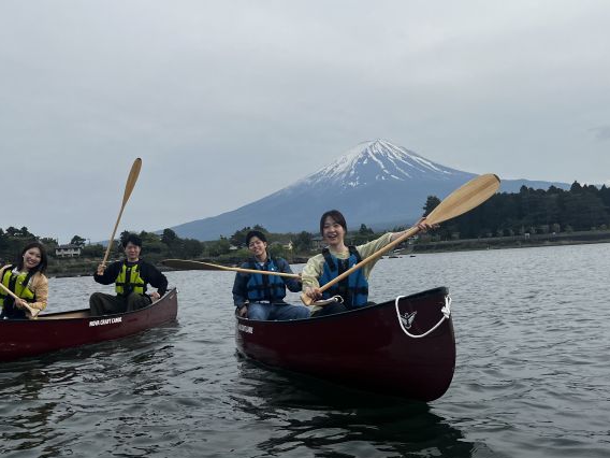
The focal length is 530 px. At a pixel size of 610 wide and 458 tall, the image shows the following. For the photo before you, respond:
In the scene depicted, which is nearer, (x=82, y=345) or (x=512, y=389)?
(x=512, y=389)

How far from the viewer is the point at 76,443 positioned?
482 centimetres

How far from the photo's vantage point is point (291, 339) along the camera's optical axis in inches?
270

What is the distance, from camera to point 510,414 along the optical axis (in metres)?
5.46

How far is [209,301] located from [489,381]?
18120 millimetres

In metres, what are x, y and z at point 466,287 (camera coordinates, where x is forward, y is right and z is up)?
(25.07, 7.45, -2.75)

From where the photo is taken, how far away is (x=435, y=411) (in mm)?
5636

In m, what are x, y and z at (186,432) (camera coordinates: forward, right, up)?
(5.13, -1.17, -2.01)

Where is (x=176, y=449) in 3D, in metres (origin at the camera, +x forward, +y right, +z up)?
(4.67, -1.16, -1.99)

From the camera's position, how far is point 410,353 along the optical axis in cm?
537

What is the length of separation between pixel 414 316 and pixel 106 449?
3130 millimetres

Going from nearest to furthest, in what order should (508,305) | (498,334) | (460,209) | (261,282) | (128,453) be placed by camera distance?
(128,453) < (460,209) < (261,282) < (498,334) < (508,305)

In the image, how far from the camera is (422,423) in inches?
206

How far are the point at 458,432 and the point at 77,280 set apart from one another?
240 feet

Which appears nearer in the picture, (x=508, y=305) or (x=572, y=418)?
(x=572, y=418)

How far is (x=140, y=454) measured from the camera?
4558 millimetres

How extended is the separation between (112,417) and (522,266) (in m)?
43.5

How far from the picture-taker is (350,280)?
687 centimetres

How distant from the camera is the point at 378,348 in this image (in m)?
5.56

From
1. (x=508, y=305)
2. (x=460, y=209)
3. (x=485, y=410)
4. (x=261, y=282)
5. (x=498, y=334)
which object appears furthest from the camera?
(x=508, y=305)

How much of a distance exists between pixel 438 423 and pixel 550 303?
12139 millimetres

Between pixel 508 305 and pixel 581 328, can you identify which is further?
pixel 508 305

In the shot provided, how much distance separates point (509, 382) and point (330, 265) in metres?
2.69
